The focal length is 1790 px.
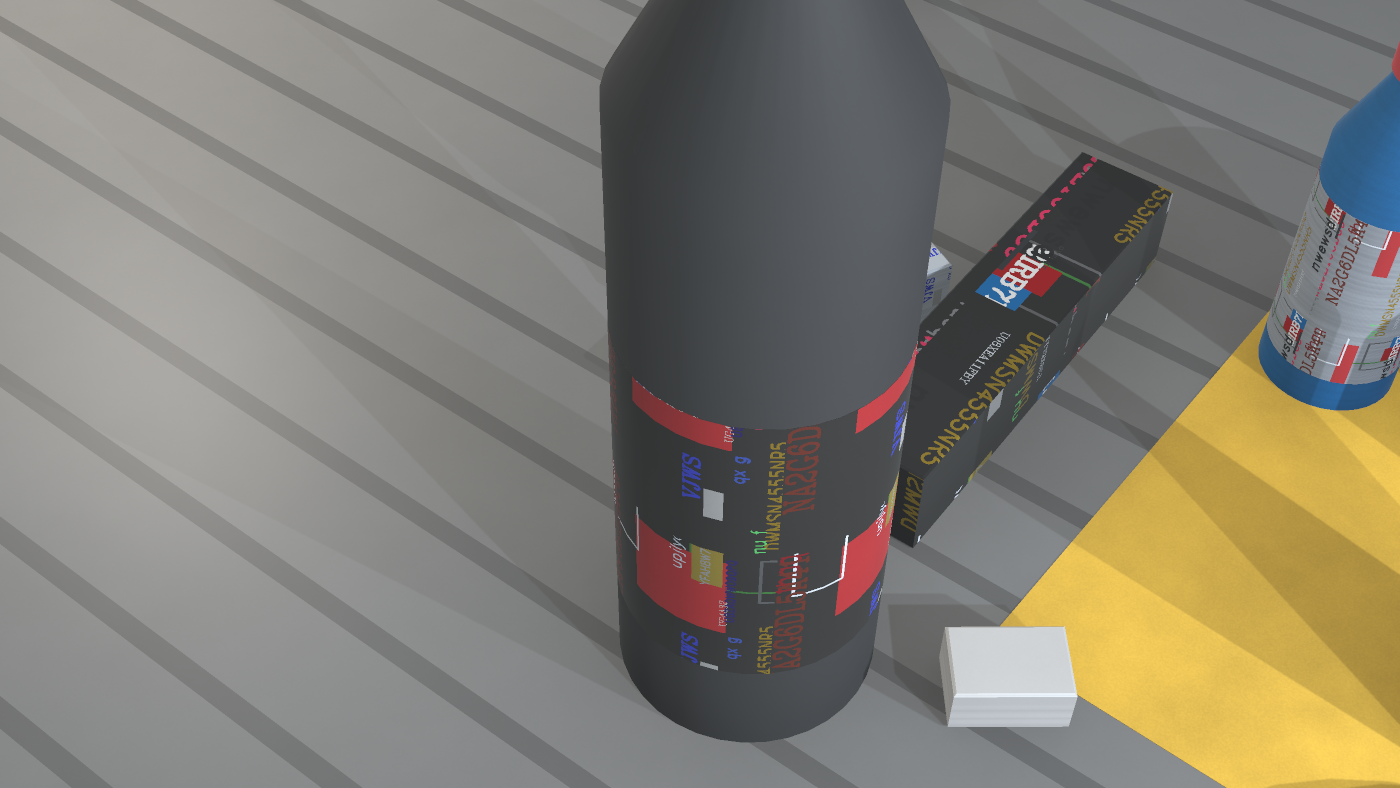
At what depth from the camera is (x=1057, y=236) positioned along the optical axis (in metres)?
0.700

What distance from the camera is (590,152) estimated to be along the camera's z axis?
0.794 meters

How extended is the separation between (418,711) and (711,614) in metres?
0.119

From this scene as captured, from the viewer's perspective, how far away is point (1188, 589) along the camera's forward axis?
2.077ft

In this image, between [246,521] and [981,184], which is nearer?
[246,521]

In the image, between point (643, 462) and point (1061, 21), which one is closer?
point (643, 462)

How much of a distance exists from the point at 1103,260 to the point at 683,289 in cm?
29.4

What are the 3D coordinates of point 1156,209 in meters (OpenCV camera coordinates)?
(0.182, -0.073, 0.712)

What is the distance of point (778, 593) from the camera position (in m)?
0.529

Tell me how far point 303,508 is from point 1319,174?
1.274ft

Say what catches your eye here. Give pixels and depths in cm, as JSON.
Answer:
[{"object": "block", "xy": [1007, 677], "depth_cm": 58.4}]

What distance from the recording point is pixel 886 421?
497 millimetres

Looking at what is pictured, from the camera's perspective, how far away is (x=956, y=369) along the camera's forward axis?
0.650m

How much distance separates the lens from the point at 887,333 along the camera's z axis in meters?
0.467

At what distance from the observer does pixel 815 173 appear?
41.6cm

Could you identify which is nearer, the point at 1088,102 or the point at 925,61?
the point at 925,61

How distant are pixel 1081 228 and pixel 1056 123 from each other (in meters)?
0.123

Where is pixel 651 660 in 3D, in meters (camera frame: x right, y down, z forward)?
(-0.016, 0.086, 0.579)
